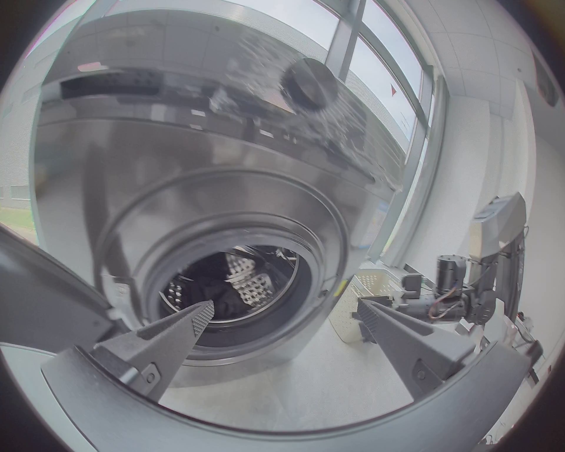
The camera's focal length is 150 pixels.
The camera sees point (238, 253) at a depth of 54.1 cm.
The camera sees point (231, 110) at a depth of 10.6 cm.
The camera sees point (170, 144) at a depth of 10.0 cm.
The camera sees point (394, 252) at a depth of 172.7 cm.
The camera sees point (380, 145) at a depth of 20.7 cm.
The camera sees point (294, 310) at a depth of 33.6 cm.
